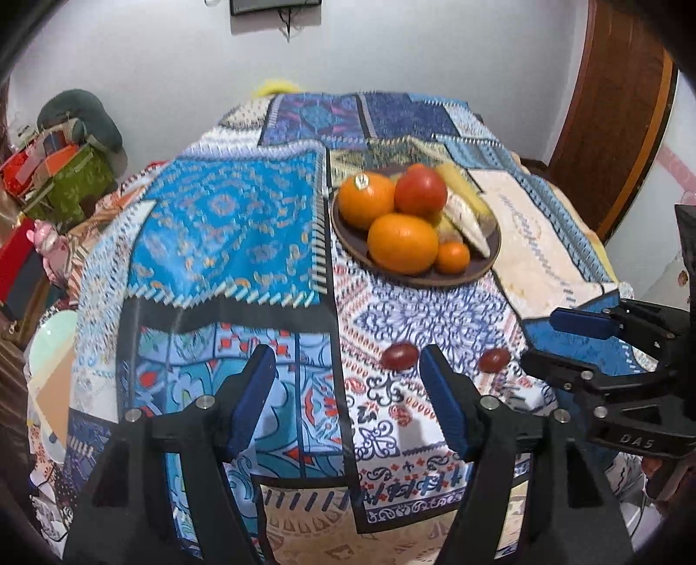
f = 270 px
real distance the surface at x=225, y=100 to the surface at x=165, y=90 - 33.6 centimetres
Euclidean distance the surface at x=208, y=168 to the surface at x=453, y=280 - 35.3 centimetres
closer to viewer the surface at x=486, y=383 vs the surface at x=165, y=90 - the surface at x=486, y=383
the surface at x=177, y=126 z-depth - 97.3 centimetres
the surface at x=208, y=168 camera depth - 32.6 centimetres
